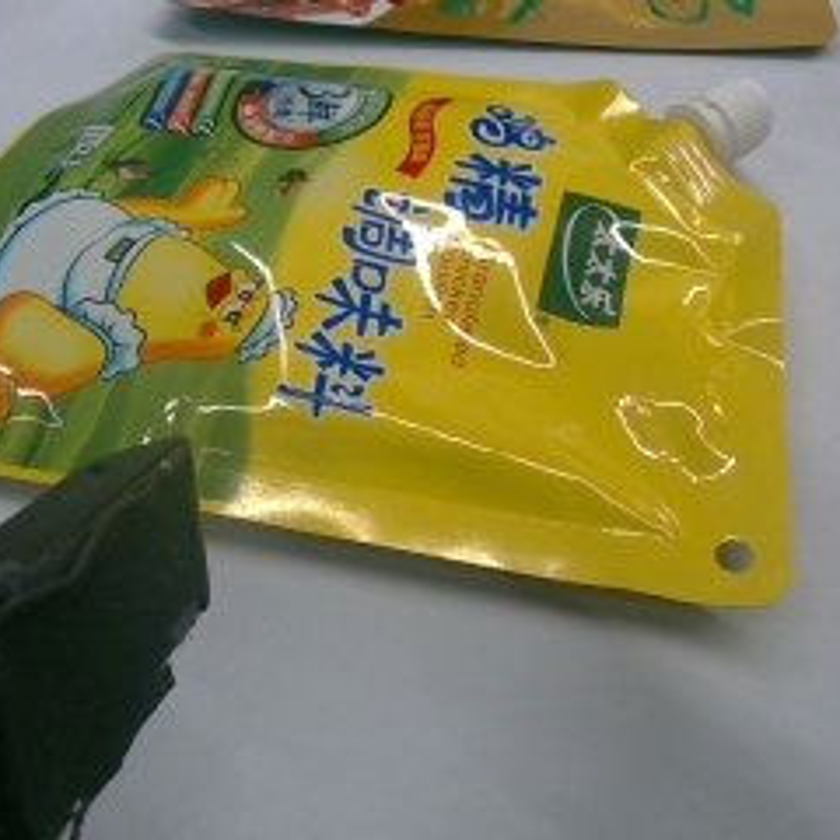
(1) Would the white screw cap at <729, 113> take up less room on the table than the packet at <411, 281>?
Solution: yes
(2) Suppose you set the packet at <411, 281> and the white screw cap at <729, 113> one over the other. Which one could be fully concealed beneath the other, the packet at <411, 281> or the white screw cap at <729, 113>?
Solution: the white screw cap
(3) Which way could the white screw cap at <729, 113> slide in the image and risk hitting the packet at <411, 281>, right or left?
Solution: left
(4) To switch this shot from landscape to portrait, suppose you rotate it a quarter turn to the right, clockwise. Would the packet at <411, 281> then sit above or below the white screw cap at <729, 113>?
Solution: above
